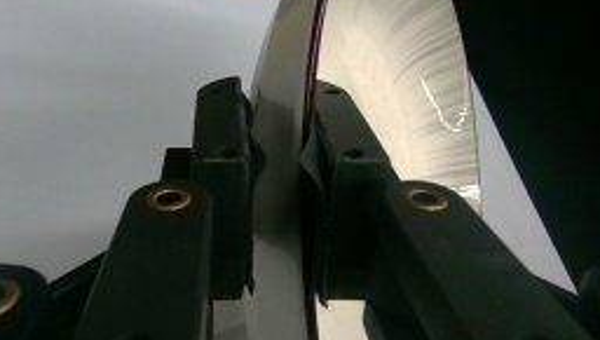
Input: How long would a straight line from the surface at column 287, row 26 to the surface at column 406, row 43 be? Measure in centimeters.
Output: 11.0cm
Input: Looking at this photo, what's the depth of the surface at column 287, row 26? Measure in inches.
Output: 4.8in
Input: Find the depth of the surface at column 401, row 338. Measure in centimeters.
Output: 7.6cm
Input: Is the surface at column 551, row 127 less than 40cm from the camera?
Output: no
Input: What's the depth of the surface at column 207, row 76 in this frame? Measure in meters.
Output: 0.285m
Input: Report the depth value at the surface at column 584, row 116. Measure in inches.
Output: 27.4in
